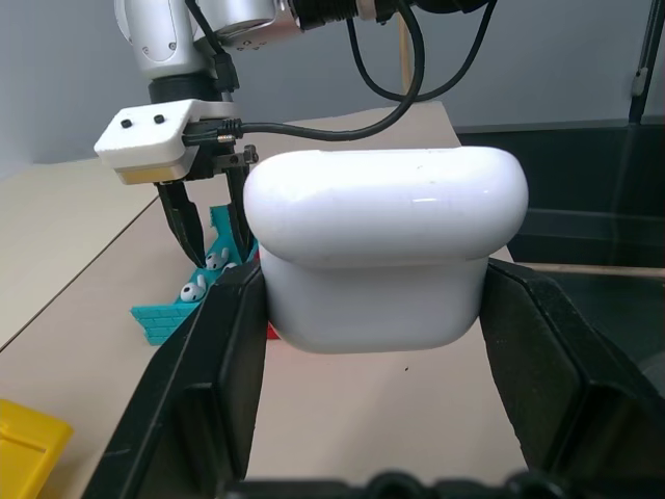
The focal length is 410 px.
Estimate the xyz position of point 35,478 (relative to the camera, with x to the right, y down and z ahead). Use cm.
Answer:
(-12.5, 9.6, 17.0)

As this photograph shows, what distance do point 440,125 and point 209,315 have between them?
49.5 cm

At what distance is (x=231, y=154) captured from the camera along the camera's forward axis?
255mm

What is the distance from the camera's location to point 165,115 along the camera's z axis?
0.707ft

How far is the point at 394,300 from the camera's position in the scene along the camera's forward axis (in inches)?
3.40

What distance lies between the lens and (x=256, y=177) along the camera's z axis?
73 millimetres

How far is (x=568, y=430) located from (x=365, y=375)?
15.3 centimetres

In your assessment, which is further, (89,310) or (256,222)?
(89,310)

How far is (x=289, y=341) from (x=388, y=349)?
0.022m

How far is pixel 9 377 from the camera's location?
0.876 ft

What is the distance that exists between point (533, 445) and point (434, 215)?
0.044 metres

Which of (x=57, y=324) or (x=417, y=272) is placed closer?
(x=417, y=272)

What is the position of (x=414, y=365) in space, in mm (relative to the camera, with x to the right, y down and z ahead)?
(42, 59, 209)

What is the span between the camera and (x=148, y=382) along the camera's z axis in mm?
62

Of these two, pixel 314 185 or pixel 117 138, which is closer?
pixel 314 185

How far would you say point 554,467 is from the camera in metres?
0.066

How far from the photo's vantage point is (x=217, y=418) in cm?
6.2

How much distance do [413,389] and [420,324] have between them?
0.121 m

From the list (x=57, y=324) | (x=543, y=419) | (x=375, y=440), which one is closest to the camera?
(x=543, y=419)

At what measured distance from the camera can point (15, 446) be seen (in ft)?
0.560

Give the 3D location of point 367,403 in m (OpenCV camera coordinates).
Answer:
(0.017, 0.074, 0.196)

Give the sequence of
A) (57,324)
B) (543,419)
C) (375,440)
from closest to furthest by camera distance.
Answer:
(543,419) < (375,440) < (57,324)

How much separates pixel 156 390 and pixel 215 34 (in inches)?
9.73
